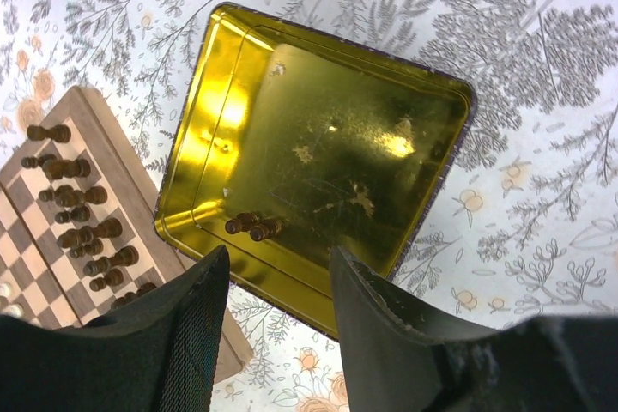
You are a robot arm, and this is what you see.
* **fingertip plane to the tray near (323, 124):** 13.8 centimeters.
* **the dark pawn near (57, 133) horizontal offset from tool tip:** Left 19.8 centimeters.
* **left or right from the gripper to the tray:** Right.
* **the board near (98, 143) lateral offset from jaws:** Left 16.1 centimeters.
